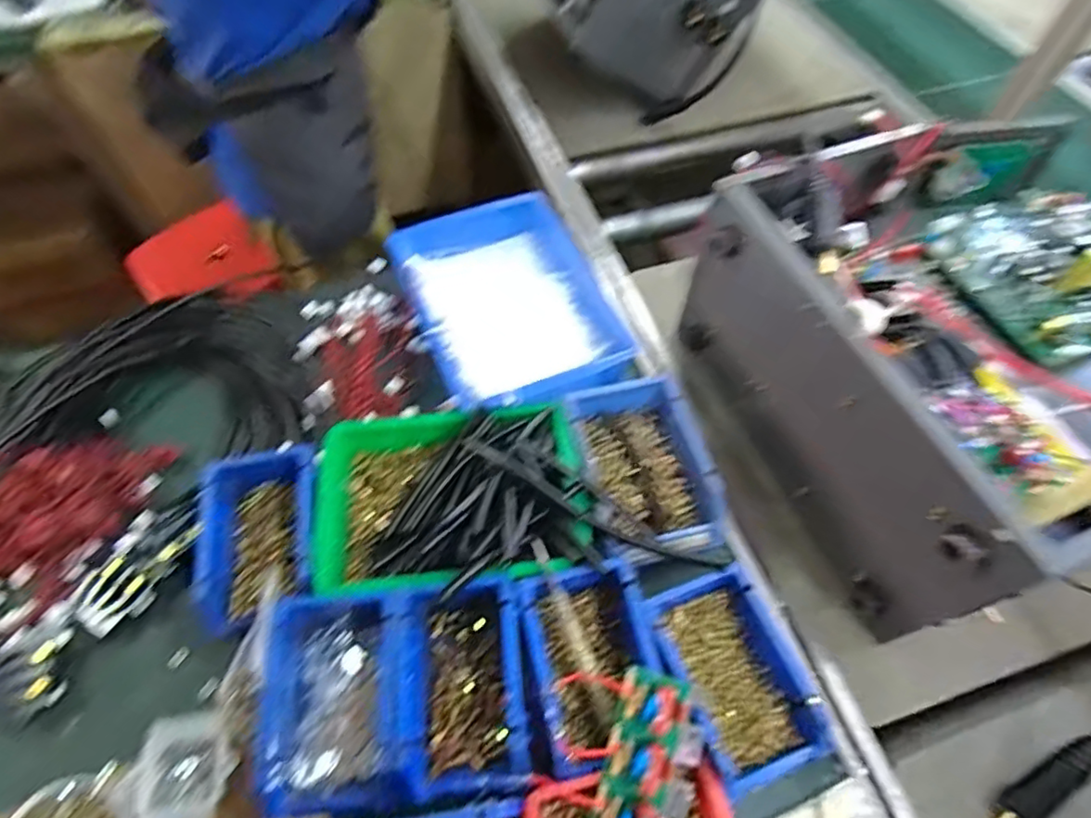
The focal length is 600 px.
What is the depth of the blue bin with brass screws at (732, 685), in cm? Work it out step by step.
Opposite edges: (690, 580), (788, 774)
Actual span ≈ 18.3 cm
Apparent span = √((788 - 690)² + (774 - 580)²) = 217 px
Distance = focal length · actual span / apparent span = 600 · 18.3 / 217 = 50.6 cm
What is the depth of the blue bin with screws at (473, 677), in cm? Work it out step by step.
Opposite edges: (470, 583), (493, 796)
Actual span ≈ 17.8 cm
Apparent span = √((493 - 470)² + (796 - 583)²) = 214 px
Distance = focal length · actual span / apparent span = 600 · 17.8 / 214 = 49.9 cm
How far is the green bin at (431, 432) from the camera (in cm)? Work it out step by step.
Opposite edges: (314, 492), (581, 467)
Actual span ≈ 26.2 cm
Apparent span = √((581 - 314)² + (492 - 467)²) = 268 px
Distance = focal length · actual span / apparent span = 600 · 26.2 / 268 = 58.7 cm
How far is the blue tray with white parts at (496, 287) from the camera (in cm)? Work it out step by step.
Opposite edges: (469, 208), (555, 399)
Actual span ≈ 25.1 cm
Apparent span = √((555 - 469)² + (399 - 208)²) = 209 px
Distance = focal length · actual span / apparent span = 600 · 25.1 / 209 = 72.1 cm
